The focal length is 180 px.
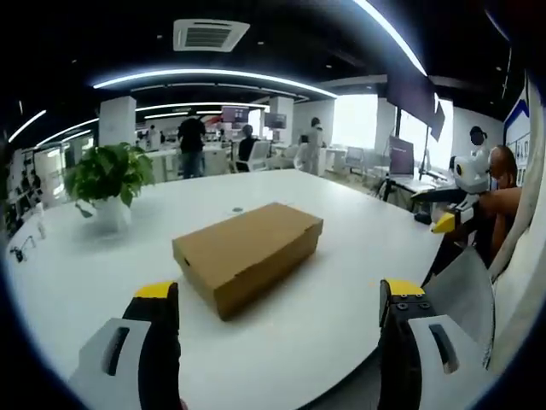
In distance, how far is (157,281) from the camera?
0.960 feet

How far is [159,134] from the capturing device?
14.107 feet

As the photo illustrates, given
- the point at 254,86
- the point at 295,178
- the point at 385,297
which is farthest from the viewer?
the point at 254,86

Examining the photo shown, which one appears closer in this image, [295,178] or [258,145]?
[295,178]

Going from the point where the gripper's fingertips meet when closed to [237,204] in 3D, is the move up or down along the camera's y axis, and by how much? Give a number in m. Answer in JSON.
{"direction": "up", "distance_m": 0.047}

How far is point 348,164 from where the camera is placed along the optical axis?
4.644 m

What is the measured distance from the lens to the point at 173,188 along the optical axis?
0.865 meters

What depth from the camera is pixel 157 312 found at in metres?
0.062

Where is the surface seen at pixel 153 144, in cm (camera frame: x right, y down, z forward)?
(-370.3, -173.2, 417.0)

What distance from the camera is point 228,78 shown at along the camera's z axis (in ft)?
13.267

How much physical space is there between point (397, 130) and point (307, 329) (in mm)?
1167

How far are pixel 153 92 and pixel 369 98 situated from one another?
661.9 cm

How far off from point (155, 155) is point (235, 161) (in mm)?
1509

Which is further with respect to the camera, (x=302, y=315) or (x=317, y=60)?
(x=317, y=60)

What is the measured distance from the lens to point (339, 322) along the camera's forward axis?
0.815 ft

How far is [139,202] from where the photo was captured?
0.658 meters

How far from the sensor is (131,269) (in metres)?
0.301

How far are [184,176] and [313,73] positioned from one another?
13.939 feet

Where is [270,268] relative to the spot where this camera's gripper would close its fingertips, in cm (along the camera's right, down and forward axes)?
(-1.3, 6.4, 17.9)

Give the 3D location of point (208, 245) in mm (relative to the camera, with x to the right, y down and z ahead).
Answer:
(-125, 74, 295)

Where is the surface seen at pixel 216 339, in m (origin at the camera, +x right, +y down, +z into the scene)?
(-0.098, 0.209, 0.207)

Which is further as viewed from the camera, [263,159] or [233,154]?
[233,154]

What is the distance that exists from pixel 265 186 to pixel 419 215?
787mm

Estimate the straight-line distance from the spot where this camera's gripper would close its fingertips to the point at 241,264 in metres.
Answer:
0.152

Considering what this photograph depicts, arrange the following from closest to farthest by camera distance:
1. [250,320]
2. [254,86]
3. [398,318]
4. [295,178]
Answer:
[398,318] → [250,320] → [295,178] → [254,86]

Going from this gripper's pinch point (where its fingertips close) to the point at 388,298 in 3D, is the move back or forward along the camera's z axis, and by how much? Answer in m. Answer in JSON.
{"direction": "back", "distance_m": 0.047}

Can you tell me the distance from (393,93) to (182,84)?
17.320ft
